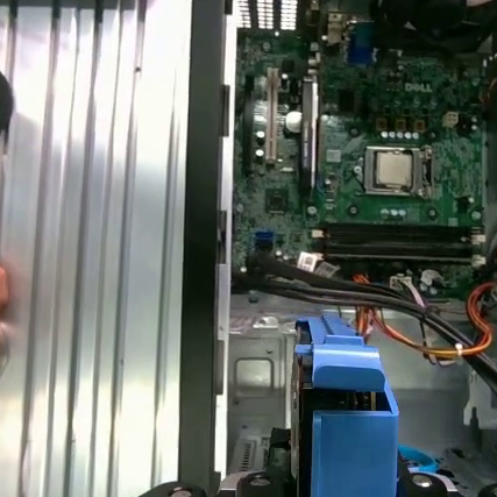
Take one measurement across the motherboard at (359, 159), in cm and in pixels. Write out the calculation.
Physical size ≈ 22.0 cm
Endpoints: (357, 272), (363, 24)
Size in the image = √((363 - 357)² + (272 - 24)²) = 248 px
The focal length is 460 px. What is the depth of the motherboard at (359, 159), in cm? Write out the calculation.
Distance from the camera = focal length · physical size / size in the image = 460 · 22.0 / 248 = 40.8 cm
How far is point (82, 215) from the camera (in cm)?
43.3
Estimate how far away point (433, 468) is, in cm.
27.3
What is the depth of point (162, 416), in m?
0.428
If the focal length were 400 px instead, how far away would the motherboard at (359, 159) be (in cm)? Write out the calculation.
Distance from the camera = focal length · physical size / size in the image = 400 · 22.0 / 248 = 35.5 cm
